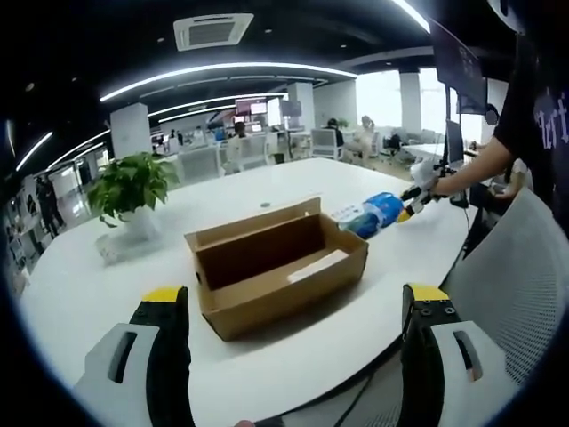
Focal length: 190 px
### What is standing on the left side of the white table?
A leafy green plant in a white pot

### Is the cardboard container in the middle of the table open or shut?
It is open at the top.

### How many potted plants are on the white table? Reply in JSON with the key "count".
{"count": 1}

### Would you say the point at (x=390, y=86) sits under 3 m away from the camera?
no

### How far from the point at (x=316, y=103) is the blue pack at (x=379, y=212), in m?
7.63

### Distance of the open brown cardboard shoe box at (x=276, y=267) from camera < 1 m?
yes

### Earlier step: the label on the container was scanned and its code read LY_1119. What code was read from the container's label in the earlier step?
LY_1119

### What depth would a depth sensor at the camera report for the point at (x=316, y=103), in m?
6.83

